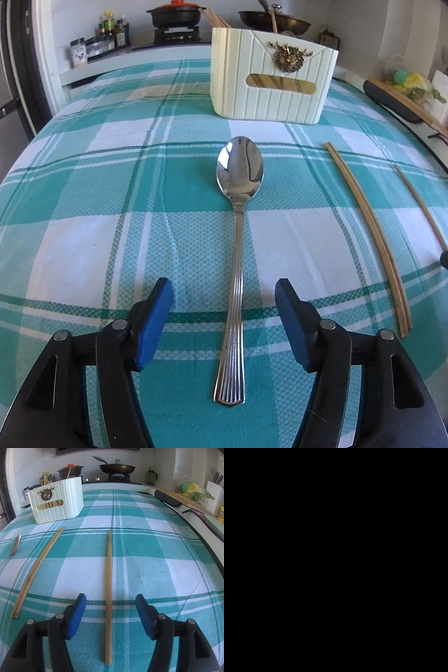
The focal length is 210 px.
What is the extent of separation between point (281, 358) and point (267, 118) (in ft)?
0.89

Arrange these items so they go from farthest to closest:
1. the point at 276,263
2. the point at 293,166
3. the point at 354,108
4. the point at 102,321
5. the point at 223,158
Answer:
the point at 354,108
the point at 293,166
the point at 223,158
the point at 276,263
the point at 102,321

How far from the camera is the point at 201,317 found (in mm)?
113

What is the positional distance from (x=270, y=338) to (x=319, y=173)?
16.7 centimetres

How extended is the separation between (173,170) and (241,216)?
0.260ft

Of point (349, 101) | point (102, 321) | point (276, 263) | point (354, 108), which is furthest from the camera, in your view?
point (349, 101)

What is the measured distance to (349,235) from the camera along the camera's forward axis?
0.502ft

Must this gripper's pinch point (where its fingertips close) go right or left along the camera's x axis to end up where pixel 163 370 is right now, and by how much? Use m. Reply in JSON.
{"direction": "left", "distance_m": 0.031}

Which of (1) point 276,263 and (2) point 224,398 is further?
(1) point 276,263

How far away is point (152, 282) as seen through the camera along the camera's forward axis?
123 mm

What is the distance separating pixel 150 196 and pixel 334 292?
0.16m

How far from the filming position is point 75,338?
0.204 ft

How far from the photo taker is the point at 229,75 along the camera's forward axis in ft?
0.68

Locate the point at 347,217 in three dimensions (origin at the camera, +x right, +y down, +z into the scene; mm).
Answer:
(109, -6, 165)

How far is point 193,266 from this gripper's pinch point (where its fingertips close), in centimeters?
2.1

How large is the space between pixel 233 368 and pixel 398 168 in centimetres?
34.3

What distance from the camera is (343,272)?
13.3 centimetres

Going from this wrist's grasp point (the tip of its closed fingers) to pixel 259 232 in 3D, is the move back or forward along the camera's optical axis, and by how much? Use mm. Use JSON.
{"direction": "forward", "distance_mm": 22}

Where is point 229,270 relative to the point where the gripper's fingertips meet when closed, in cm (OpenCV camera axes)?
(0.5, -0.8, 0.2)

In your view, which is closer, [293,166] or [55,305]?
[55,305]

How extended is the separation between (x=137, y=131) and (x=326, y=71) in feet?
0.84

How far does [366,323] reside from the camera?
0.359ft

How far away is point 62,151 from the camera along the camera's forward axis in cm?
21.0

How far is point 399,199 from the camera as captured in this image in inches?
7.59

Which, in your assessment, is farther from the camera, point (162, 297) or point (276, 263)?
point (276, 263)

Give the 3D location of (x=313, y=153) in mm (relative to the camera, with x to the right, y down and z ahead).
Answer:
(104, -82, 222)

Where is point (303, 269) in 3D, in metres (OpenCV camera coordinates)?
(0.053, 0.030, 0.135)
